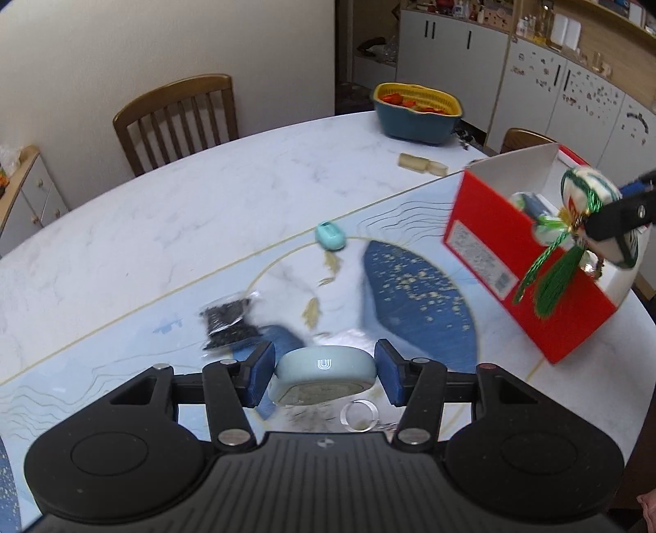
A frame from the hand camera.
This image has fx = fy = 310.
Where along the depth axis is the red box near (492, 246), counting from the camera? Give it in millimetres. Reply in plain English. Answer: Close to 289mm.
Find the distance between the wooden chair near (176, 119) and the camera. Give it in millimetres. Reply in plain English. Answer: About 947mm.
distance from the teal oval gadget near (330, 241) to the blue patterned mat near (410, 287)? Give it in millimetres. Reply in plain English. Answer: It comes to 103mm.
Looking at this photo, what's the depth of the beige bottle near (422, 164)? Give it in millimetres. Reply in plain English. Answer: About 461mm.
How much distance separates the camera from the blue patterned mat near (410, 287)? Give it in millimetres. Reply in plain English. Answer: It's 323mm away.
